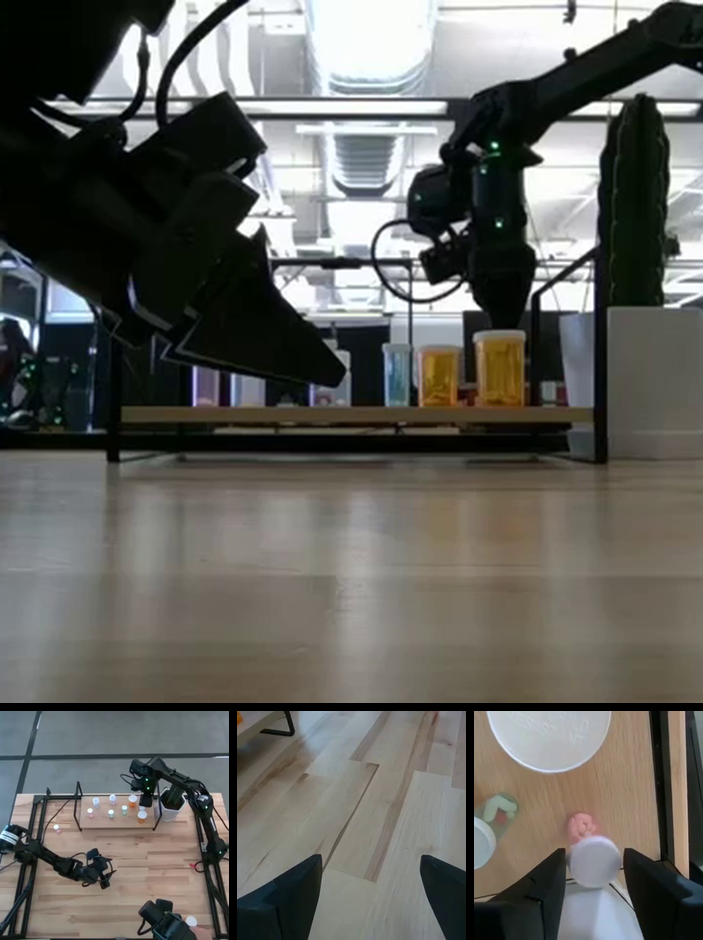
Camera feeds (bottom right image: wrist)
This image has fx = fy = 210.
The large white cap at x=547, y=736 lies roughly 65 millimeters from the fingertips.
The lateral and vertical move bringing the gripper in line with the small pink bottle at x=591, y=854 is 5 millimeters to the left and 7 millimeters up.
